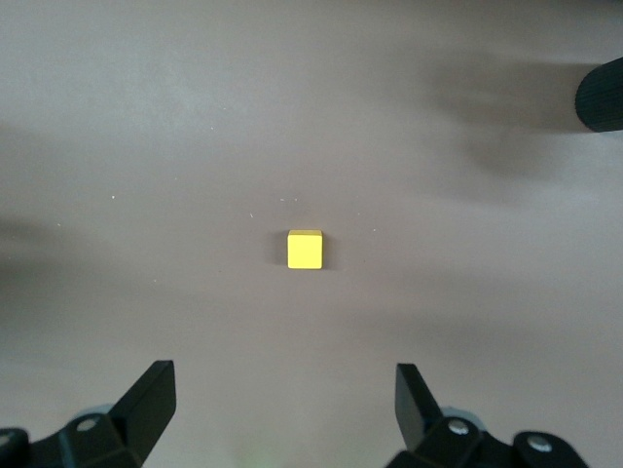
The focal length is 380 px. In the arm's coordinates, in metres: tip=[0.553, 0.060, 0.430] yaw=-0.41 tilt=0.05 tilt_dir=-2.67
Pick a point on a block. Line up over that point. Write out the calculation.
Block: at (304, 249)
Going straight down, the gripper lands at: (311, 236)
Error right in the picture ~ -0.010 m
Error up in the picture ~ -0.019 m
Picture right, in the arm's axes = (cos(yaw), sin(yaw)) = (cos(-0.41), sin(-0.41)) = (0.917, -0.399)
Picture up, in the arm's axes = (-sin(yaw), cos(yaw)) = (0.399, 0.917)
Move = error right * picture right + error up * picture up = -0.010 * (0.917, -0.399) + (-0.019) * (0.399, 0.917) = (-0.017, -0.013) m
Target = tip + move = (0.553, 0.060) + (-0.017, -0.013) = (0.536, 0.047) m
Length of the move = sqrt((-0.017)**2 + (-0.013)**2) = 0.021 m
Lined up before the move (within 0.02 m)? 0.021 >= 0.02, so no
